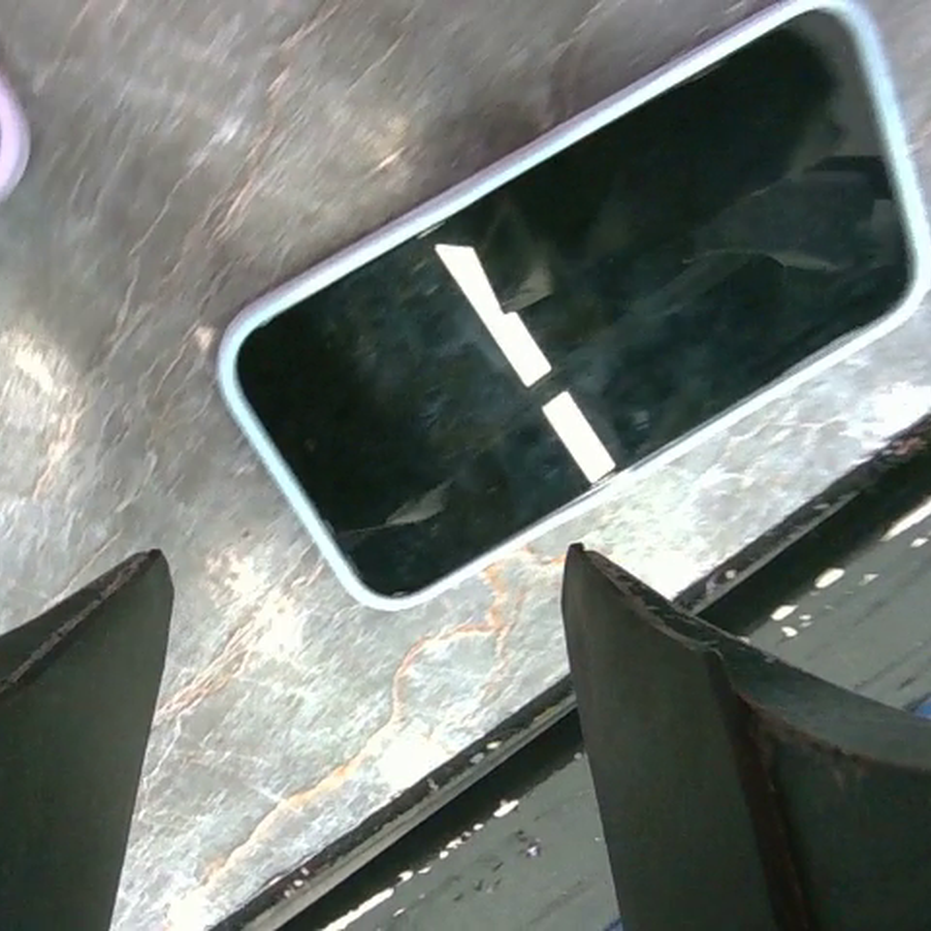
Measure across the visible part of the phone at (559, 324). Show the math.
True span ≈ 15.5 cm
Edge pixels: (280, 485), (902, 128)
Apparent span = √((902 − 280)² + (485 − 128)²) = 717 px
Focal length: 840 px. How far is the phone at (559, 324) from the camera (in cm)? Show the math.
Depth = focal length × true span / apparent span = 840 × 15.5 / 717 = 18.2 cm
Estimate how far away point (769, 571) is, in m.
0.221
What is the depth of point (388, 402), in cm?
17.7
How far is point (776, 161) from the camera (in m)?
0.177
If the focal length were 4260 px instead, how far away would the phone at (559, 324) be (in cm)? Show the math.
Depth = focal length × true span / apparent span = 4260 × 15.5 / 717 = 92.1 cm
